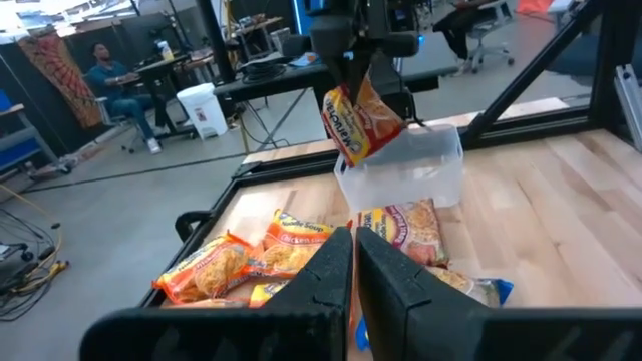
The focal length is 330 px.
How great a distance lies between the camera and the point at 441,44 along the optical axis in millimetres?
1122

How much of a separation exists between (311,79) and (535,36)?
3.992m

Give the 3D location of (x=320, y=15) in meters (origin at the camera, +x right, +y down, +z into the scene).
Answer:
(-0.004, -0.208, 0.400)

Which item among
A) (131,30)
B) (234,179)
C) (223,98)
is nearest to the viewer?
(234,179)

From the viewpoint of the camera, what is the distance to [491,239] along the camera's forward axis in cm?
42.0

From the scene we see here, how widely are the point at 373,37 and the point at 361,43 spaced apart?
0.056 ft

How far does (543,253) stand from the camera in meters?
0.380

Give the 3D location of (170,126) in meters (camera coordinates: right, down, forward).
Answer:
(-2.005, -0.740, 4.222)

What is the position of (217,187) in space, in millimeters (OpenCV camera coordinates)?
(-918, 30, 2798)

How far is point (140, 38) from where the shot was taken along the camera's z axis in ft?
12.379

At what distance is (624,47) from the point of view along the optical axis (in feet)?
1.624

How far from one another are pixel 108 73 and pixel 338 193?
4431 millimetres

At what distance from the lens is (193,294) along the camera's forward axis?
0.442m

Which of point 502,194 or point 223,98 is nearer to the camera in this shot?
point 502,194

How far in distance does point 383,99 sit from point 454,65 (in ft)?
1.441

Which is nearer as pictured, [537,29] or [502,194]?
[502,194]

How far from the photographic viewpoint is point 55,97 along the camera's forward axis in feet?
14.802

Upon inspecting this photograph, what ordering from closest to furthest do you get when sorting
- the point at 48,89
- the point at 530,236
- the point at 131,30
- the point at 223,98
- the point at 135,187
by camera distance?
the point at 530,236 → the point at 223,98 → the point at 135,187 → the point at 131,30 → the point at 48,89

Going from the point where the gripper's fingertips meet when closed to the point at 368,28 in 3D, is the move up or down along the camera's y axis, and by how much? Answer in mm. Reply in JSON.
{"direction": "up", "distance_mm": 220}

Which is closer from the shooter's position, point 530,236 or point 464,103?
point 530,236

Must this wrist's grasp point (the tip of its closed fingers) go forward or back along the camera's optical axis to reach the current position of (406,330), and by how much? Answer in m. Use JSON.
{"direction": "back", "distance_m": 0.052}

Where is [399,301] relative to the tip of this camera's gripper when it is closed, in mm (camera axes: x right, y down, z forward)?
(4, 3, -49)

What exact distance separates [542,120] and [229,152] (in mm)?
3158

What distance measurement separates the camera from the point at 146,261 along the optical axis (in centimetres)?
209.7

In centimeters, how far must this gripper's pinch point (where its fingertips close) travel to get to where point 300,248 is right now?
34.3

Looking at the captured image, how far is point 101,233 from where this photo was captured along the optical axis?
261.5cm

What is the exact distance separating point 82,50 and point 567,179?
5.692m
